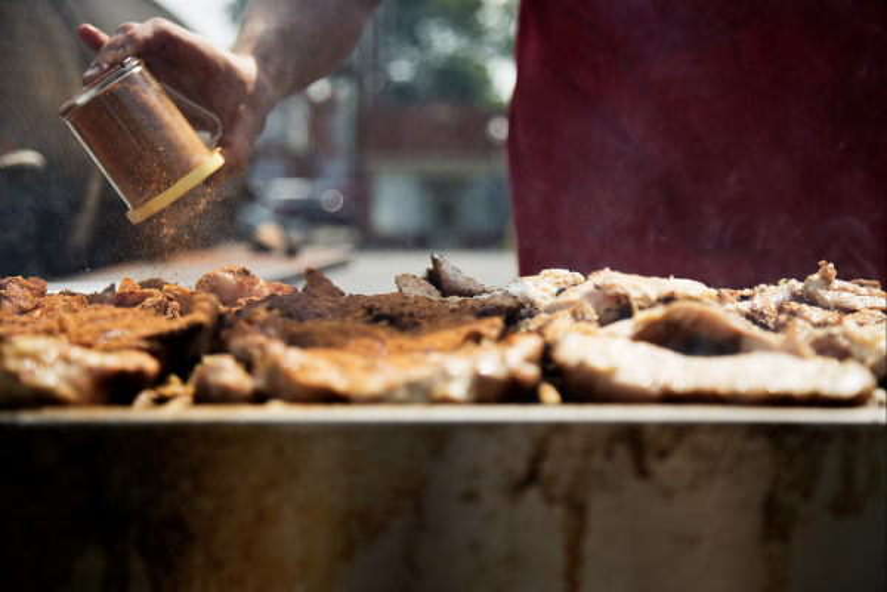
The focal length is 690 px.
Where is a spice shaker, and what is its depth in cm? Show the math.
Location: (144, 136)
Endpoints: (89, 85), (195, 185)
Size in pixels = sqrt((195 - 89)**2 + (185 - 85)**2) = 146 px
Real size ~ 9.5 cm
Distance from the camera = focal length * real size / size in pixels = 690 * 9.5 / 146 = 44.9 cm
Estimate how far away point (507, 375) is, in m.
0.28
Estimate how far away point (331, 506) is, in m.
0.26
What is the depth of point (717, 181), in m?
0.61
